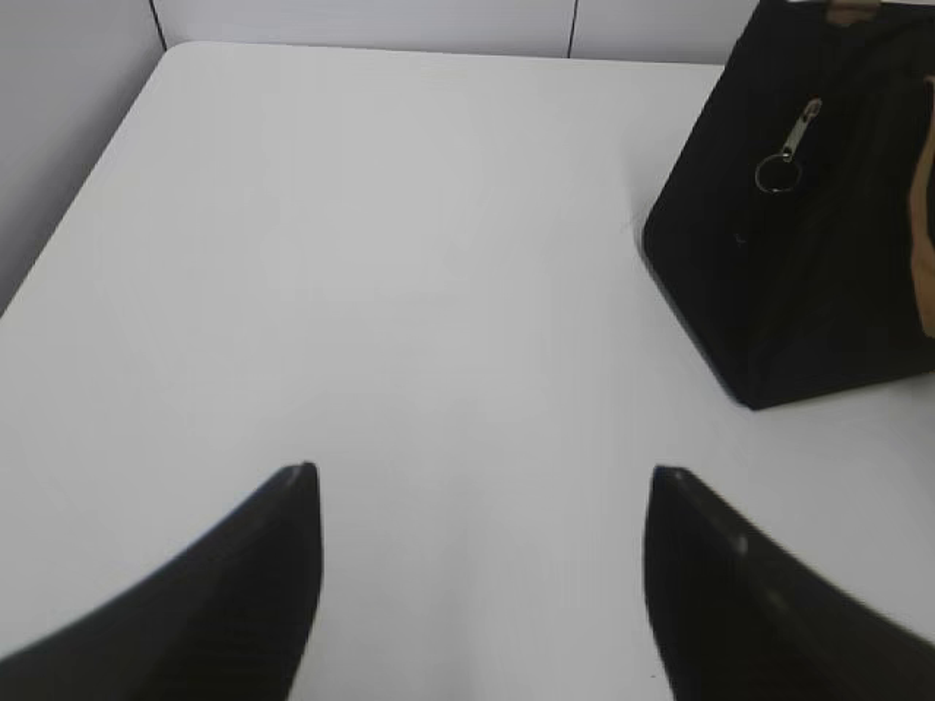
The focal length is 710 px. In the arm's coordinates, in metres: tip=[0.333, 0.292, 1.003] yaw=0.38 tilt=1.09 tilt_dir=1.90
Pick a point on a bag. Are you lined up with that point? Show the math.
Bag: at (780, 232)
Going straight down, the gripper lands: below the image
Gap right in the image ≈ 0.162 m
Gap up in the image ≈ 0.221 m
Image right, in the arm's axes = (cos(yaw), sin(yaw)) = (cos(0.38), sin(0.38)) = (0.929, 0.371)
Image up, in the arm's axes = (-sin(yaw), cos(yaw)) = (-0.371, 0.929)
Move = gap right · image right + gap up · image up = 0.162 · (0.929, 0.371) + 0.221 · (-0.371, 0.929) = (0.069, 0.265) m
Goal = tip + move = (0.333, 0.292) + (0.069, 0.265) = (0.402, 0.557) m
Length of the move = √(0.069² + 0.265²) = 0.274 m
Lined up (within 0.02 m)? 0.274 ≥ 0.02, so no
